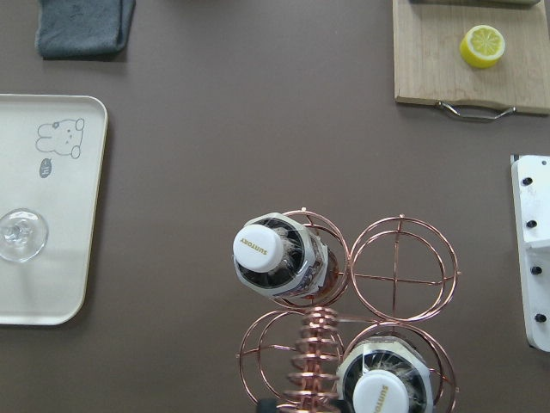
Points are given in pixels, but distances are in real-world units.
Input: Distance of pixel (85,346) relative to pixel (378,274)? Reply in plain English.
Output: ~38.1 centimeters
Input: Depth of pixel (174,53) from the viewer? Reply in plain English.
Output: 59.8 centimeters.
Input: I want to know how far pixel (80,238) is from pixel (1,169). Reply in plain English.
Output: Somewhere around 15.1 centimeters.
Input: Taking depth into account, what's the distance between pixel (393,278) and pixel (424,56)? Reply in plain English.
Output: Somewhere around 33.6 centimeters.
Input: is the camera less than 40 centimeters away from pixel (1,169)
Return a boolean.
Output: false
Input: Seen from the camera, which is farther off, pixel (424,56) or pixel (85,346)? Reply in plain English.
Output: Pixel (424,56) is further.
